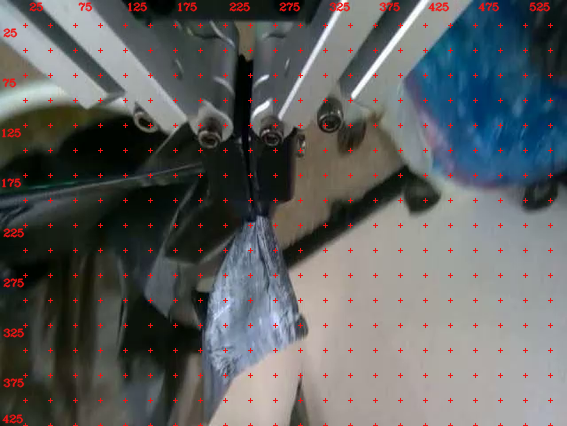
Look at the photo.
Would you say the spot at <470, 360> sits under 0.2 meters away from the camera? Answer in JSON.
{"value": false}

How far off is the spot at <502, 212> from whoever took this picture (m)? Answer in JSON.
{"value_m": 0.469}

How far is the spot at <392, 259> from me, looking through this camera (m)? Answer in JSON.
{"value_m": 0.510}

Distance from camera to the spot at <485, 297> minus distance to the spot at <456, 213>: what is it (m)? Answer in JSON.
{"value_m": -0.096}

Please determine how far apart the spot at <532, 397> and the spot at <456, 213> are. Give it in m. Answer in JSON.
{"value_m": 0.237}

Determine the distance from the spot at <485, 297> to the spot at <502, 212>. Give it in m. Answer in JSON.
{"value_m": 0.130}

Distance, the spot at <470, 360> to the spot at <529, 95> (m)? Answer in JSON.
{"value_m": 0.270}

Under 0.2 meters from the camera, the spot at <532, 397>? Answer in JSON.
{"value": false}

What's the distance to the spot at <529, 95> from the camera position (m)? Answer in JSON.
{"value_m": 0.369}

